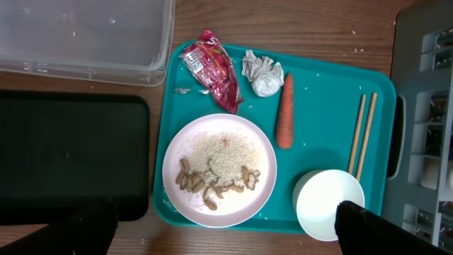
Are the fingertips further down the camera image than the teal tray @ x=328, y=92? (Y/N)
Y.
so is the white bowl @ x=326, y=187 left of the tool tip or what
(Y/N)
N
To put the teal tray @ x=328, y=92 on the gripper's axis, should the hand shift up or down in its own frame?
To aim directly at the teal tray @ x=328, y=92, the end effector must shift, in its own frame, down.
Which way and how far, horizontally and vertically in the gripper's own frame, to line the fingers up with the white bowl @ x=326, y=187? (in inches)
It's 6.8 inches right and 7.7 inches down in the gripper's frame.
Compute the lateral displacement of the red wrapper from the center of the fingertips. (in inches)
About 1.3 inches left, I think.
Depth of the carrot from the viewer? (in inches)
I'd say 15.1 inches.
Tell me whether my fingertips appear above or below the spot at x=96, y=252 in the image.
The fingertips appear above the spot at x=96, y=252 in the image.
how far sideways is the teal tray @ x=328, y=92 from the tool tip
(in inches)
Estimate: 7.2 inches right.
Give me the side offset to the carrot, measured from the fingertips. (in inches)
Should be 3.8 inches right.
